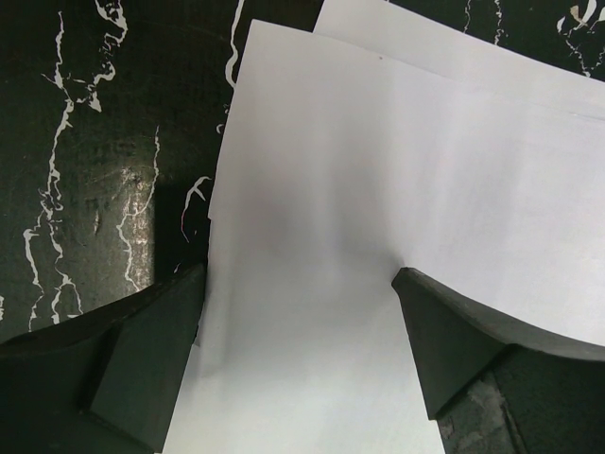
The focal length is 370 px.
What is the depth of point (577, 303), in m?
0.186
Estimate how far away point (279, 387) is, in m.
0.167
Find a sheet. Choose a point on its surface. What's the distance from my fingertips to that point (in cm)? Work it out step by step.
Where the fingertips would meet: at (299, 278), depth ≈ 14.9 cm
Sheet: at (376, 26), depth ≈ 14.5 cm
Ahead = object depth - fingertip depth = 14.5 - 14.9 = -0.4 cm
Right of the fingertips ≈ 3.1 cm
Down from the fingertips ≈ -10.1 cm
Total distance = √(ahead² + right² + down²) = √((-0.4)² + 3.1² + (-10.1)²) = 10.6 cm
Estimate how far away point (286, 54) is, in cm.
14.2
